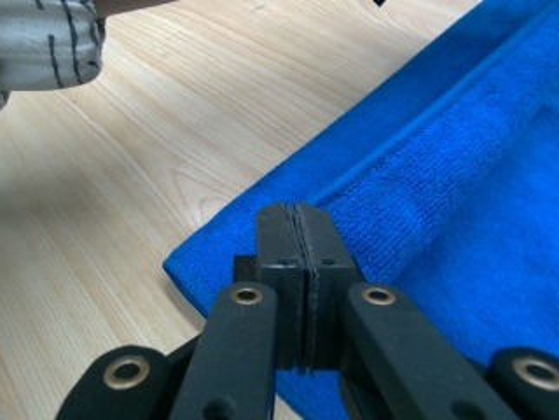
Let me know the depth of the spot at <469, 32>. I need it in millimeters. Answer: From where the picture was taken, the spot at <469, 32> is about 272mm away.
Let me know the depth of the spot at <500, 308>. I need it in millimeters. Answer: From where the picture was taken, the spot at <500, 308> is about 169mm away.
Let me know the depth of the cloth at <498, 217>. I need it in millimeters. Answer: From where the picture was taken, the cloth at <498, 217> is about 196mm away.
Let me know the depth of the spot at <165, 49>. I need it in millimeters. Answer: From where the picture was taken, the spot at <165, 49> is about 309mm away.
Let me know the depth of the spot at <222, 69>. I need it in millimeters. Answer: From where the picture was taken, the spot at <222, 69> is about 287mm away.
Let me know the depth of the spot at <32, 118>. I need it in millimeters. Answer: From where the picture was taken, the spot at <32, 118> is about 265mm away.
